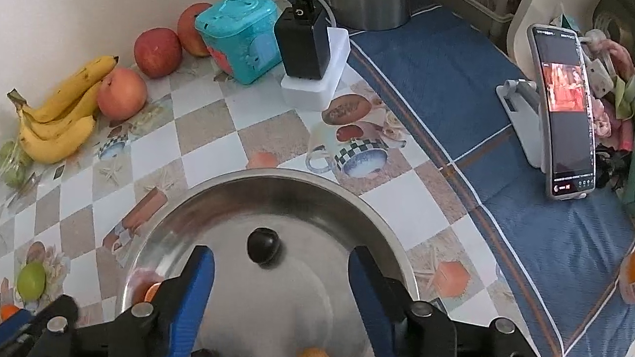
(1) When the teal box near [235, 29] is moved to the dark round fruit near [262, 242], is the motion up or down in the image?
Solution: down
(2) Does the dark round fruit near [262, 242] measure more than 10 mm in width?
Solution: yep
